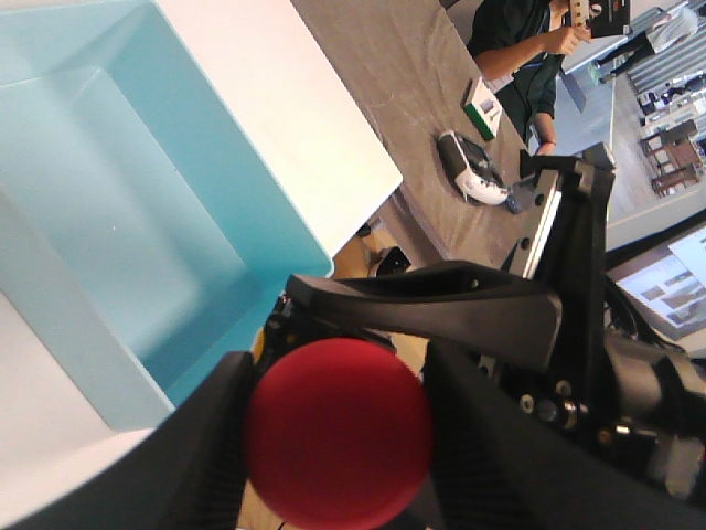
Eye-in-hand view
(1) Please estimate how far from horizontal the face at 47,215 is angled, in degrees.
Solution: 2°.
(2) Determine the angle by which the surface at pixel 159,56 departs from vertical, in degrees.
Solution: 4°.
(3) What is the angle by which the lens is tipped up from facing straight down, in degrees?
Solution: 54°.
